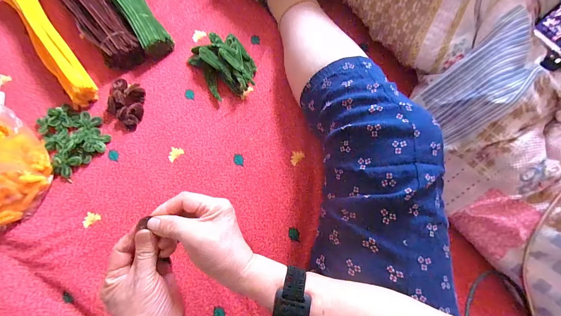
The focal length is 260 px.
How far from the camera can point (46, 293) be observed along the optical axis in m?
0.393

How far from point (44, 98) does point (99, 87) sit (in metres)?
0.113

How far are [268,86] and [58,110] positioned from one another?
0.354 m

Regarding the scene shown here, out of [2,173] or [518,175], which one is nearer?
[518,175]

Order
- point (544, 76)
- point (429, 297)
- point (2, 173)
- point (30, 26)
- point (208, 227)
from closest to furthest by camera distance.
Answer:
point (208, 227) → point (429, 297) → point (544, 76) → point (2, 173) → point (30, 26)

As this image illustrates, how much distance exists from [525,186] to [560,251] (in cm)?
8.7

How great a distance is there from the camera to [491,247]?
37.7 cm

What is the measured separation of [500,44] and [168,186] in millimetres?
522

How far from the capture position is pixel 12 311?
380 mm

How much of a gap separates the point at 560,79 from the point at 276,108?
1.309ft

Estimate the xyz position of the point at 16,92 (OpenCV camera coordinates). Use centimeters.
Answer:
(-46.9, -11.7, 47.1)

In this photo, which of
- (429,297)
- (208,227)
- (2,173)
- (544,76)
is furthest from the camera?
(2,173)

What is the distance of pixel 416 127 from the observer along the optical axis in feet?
0.995

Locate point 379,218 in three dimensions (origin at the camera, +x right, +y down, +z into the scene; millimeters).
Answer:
(114, 70, 303)

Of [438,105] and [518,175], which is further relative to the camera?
[438,105]

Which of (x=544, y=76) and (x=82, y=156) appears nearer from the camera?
(x=544, y=76)

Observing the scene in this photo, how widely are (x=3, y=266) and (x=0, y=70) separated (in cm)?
33.9

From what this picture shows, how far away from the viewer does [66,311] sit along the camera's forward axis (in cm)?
38.5

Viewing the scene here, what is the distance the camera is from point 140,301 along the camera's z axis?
259 mm

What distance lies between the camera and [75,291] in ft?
1.292

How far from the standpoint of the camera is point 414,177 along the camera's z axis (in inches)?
11.52

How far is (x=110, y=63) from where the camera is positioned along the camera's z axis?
456 millimetres

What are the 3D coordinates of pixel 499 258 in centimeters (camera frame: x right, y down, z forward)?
(31.0, 14.2, 37.4)
